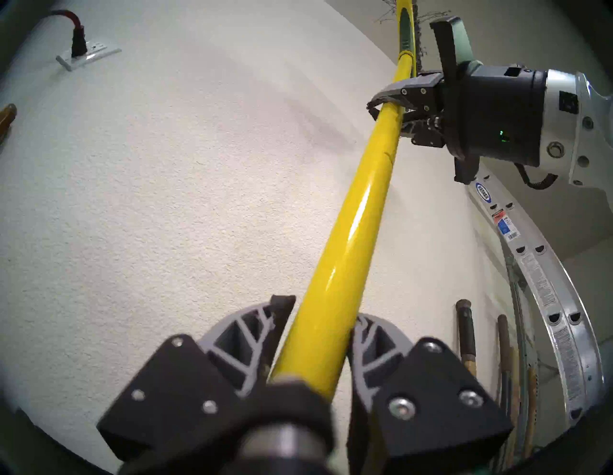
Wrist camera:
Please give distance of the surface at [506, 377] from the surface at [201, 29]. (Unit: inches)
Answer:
50.6
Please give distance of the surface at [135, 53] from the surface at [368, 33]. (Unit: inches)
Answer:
72.4
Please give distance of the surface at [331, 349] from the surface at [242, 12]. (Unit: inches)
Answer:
39.5
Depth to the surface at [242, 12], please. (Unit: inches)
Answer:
25.7
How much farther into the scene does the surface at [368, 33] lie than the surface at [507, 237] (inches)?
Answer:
28.1
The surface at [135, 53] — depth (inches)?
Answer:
13.7
